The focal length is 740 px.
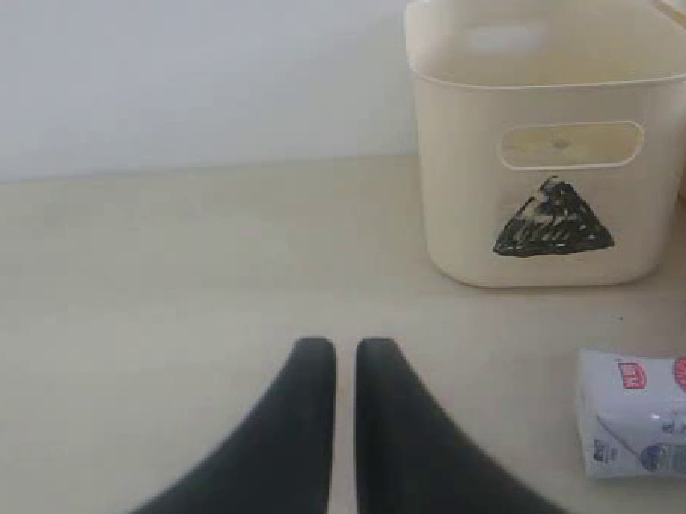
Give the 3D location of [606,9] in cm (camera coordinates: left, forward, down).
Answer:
(-20.9, 58.0, -19.6)

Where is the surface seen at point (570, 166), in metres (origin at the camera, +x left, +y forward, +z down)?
(-0.134, 0.435, -0.053)

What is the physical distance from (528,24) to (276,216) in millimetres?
267

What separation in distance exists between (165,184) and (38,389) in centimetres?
27.2

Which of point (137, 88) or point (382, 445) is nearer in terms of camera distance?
point (382, 445)

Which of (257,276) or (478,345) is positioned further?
(257,276)

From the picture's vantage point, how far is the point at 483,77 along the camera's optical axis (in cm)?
64.4

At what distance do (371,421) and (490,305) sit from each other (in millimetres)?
395

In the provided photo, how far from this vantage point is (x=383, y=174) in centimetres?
65.4

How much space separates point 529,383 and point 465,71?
0.325 metres

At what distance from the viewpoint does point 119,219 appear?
2.006 ft

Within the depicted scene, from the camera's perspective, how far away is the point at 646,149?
1.380ft

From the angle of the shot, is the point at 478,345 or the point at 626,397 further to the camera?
the point at 478,345

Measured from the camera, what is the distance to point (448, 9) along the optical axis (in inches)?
23.93

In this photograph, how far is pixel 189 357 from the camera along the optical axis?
0.448m

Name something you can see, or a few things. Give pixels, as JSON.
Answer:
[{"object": "triangle bin", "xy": [555, 130]}]

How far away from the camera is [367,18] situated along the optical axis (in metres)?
0.623

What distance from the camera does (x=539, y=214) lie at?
44.8 centimetres
